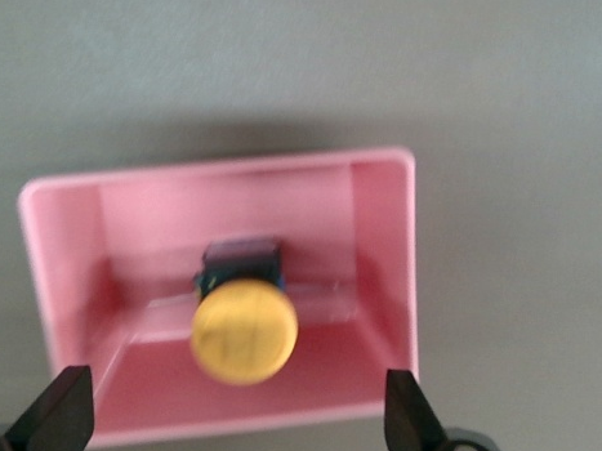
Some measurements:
Question: Please report the distance between the lens and the spot at 13,239. No need to be exact. Answer in a sentence.
Answer: The depth at the spot at 13,239 is 243 millimetres.

Question: Depth to the spot at 534,382, please. No need to be exact. Answer in a sentence.
Answer: The range from the camera to the spot at 534,382 is 305 millimetres.

Question: From where this photo was taken, how far away is the spot at 545,387? No need to be exact. Answer in a sentence.
Answer: The spot at 545,387 has a depth from the camera of 307 millimetres.

